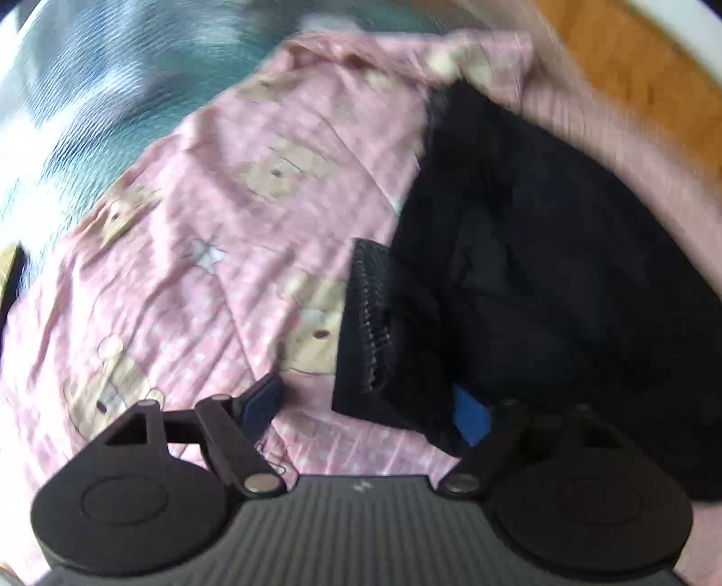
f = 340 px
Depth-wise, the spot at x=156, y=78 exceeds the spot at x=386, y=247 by 7.2 cm.
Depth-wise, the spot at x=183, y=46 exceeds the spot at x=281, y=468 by 15.0 cm.
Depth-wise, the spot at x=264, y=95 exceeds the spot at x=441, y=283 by 7.0 cm.
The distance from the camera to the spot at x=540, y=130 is 26.0 cm.
